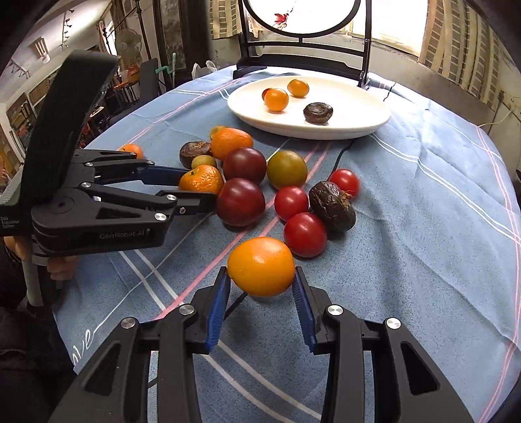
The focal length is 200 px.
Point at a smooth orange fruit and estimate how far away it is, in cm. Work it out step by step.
Pixel: (260, 266)
Edges: (227, 266), (295, 266)
Apparent span = 295 − 227 = 68 px
True span ≈ 3.8 cm
Depth = focal length × true span / apparent span = 200 × 3.8 / 68 = 11.2 cm
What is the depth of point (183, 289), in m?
0.136
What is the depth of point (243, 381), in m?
0.094
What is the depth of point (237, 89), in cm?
29.6
